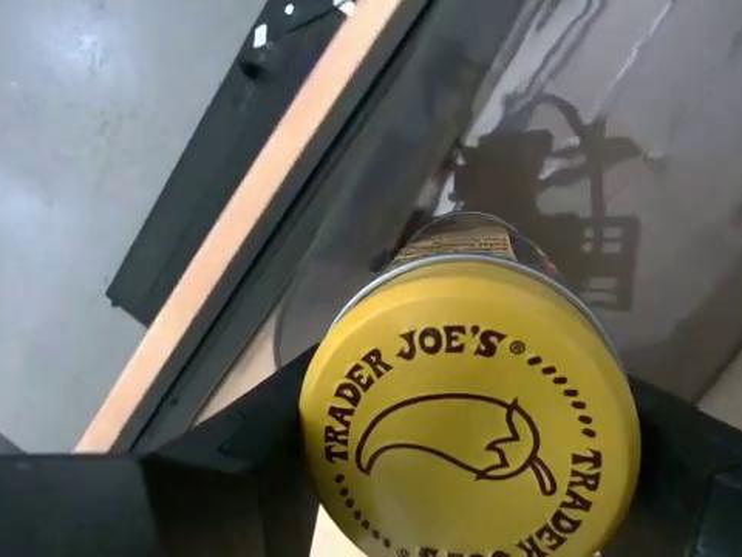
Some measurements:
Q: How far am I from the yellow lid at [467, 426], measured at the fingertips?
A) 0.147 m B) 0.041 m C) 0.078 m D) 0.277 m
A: B
